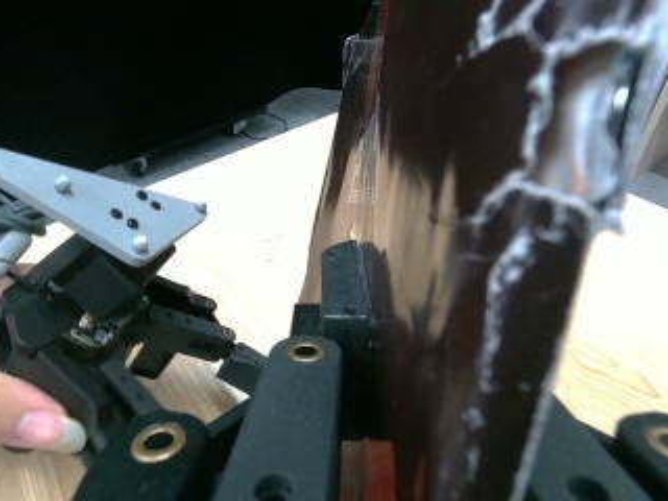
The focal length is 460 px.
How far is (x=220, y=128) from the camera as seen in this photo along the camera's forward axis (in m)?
1.819

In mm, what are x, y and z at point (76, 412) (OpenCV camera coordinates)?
(-100, 63, 173)

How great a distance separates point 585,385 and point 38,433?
286mm

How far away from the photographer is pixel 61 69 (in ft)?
4.074

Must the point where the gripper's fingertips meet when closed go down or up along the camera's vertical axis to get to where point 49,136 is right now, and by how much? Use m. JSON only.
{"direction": "up", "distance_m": 0.344}

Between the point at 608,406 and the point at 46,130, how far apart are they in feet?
4.971

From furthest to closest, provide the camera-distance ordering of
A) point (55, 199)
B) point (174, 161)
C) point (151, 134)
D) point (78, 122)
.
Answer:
point (174, 161) → point (151, 134) → point (78, 122) → point (55, 199)

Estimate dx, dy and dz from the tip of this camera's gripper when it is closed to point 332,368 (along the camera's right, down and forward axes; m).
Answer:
(-0.008, 0.011, -0.044)

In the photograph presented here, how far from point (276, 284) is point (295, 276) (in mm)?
16

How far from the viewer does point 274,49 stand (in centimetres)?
162.8

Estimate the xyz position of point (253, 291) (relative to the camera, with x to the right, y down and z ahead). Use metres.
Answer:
(-0.061, 0.031, 0.343)

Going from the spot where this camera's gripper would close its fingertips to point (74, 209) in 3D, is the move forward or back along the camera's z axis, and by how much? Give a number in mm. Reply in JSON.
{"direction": "forward", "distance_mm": 49}

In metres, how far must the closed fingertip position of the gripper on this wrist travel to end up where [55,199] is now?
0.119

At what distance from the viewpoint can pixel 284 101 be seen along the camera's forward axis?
78.22 inches

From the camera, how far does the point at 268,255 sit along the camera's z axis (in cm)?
37.1

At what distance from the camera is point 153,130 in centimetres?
152.3

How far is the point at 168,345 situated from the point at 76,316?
0.179 ft

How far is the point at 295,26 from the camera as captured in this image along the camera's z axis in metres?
1.616

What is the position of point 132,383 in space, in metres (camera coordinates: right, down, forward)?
(-0.085, 0.056, 0.189)

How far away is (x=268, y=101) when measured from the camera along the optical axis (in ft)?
5.741

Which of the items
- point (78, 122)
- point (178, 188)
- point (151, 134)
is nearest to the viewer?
point (178, 188)

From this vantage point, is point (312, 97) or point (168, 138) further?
point (312, 97)

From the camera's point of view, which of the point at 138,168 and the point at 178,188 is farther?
the point at 138,168

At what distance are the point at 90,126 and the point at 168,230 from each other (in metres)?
1.426

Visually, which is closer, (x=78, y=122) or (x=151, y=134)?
(x=78, y=122)

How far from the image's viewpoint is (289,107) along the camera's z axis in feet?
6.508

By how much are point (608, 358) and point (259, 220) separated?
0.284m
